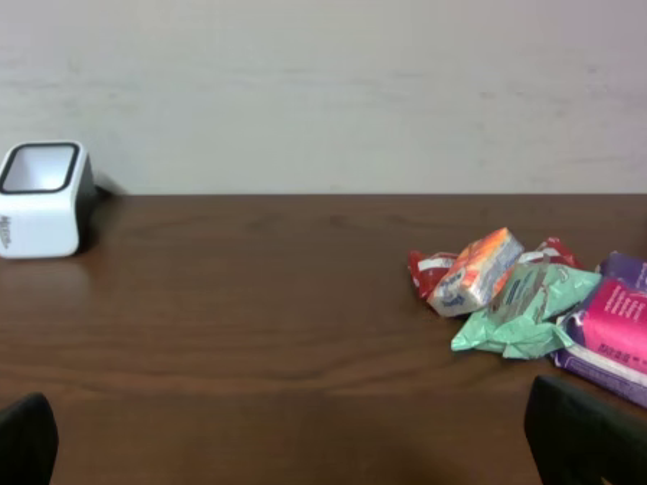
range to the mint-green packet from gripper tips	29 cm
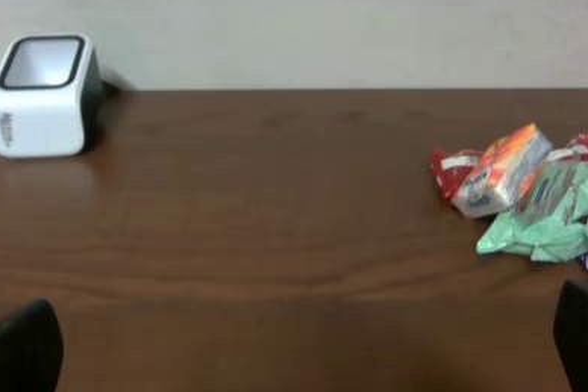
range to the mint-green packet from gripper tips	29 cm
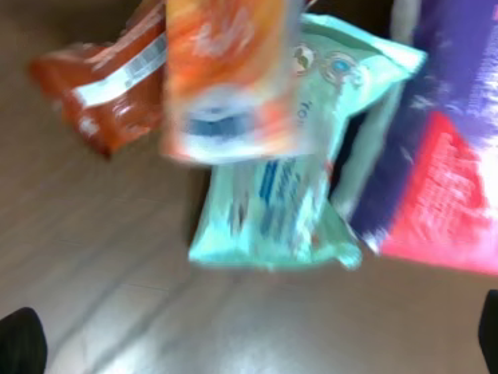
range to the pink-purple pack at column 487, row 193 from gripper tips	14 cm
